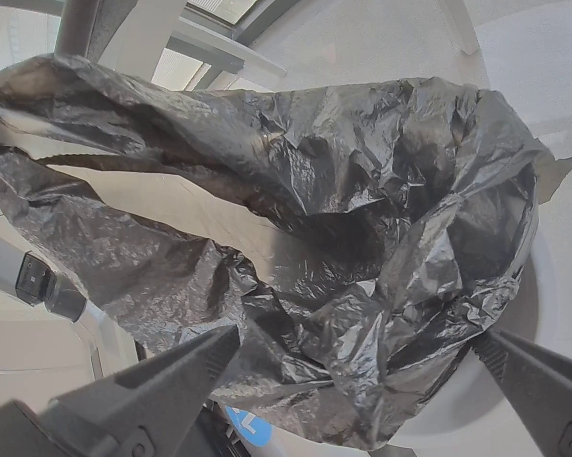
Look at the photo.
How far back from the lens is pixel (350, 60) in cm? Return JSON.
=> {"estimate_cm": 43.6}
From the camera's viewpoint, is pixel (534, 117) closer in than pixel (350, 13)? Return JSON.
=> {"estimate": true}
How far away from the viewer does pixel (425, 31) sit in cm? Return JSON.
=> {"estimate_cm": 30.4}
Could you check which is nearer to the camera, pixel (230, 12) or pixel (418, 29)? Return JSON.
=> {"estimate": "pixel (418, 29)"}
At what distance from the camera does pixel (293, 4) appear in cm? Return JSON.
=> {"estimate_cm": 57.5}
